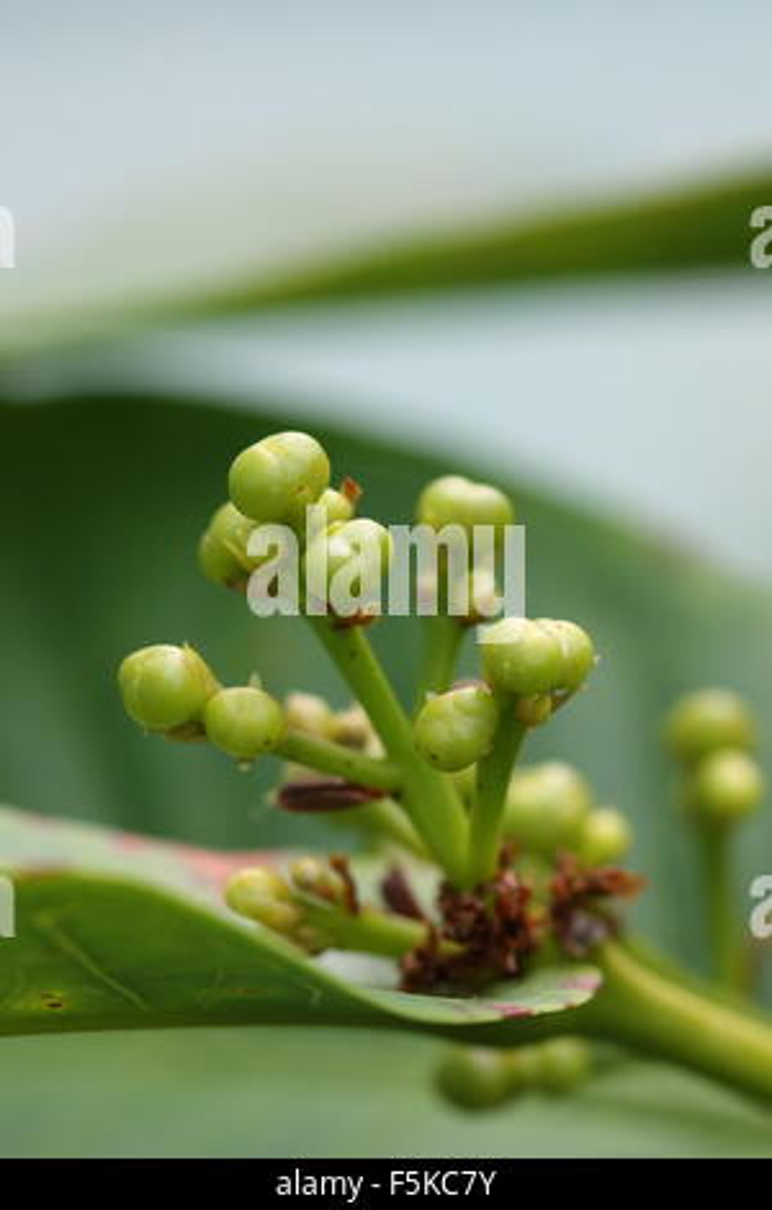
<question>I'm wondering whether the cluster of green buds near (376,737) is less wide than 4.1 centimetres. Answer yes or no.</question>
<answer>yes</answer>
<question>Okay, and how long is the green stem near (400,747) (centimetres)? Number only.</question>
<answer>1.5</answer>
